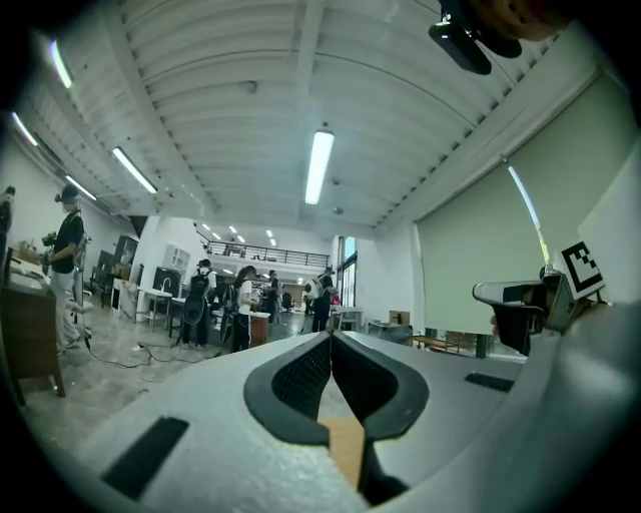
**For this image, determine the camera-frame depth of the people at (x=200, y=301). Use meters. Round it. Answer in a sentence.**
The camera sees the people at (x=200, y=301) at a depth of 2.02 m.

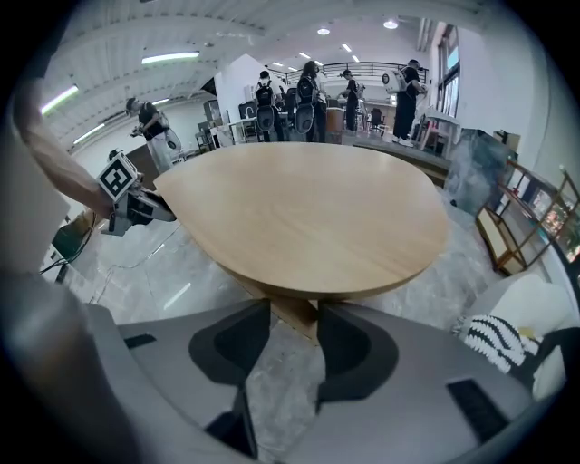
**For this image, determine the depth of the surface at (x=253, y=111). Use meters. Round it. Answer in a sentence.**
The camera sees the surface at (x=253, y=111) at a depth of 2.94 m.

